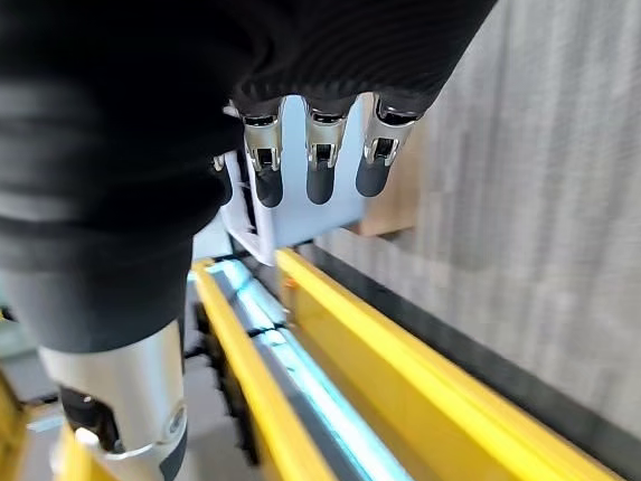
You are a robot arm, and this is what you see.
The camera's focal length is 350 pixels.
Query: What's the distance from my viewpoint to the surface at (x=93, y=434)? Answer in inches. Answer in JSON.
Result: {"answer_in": 3}
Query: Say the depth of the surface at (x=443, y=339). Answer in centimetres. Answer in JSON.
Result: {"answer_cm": 82}
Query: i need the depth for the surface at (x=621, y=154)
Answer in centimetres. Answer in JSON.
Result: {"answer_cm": 45}
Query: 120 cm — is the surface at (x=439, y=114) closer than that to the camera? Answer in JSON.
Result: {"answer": true}
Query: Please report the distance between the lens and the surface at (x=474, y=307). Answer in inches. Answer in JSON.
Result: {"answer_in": 28}
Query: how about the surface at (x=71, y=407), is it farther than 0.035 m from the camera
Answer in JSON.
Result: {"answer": true}
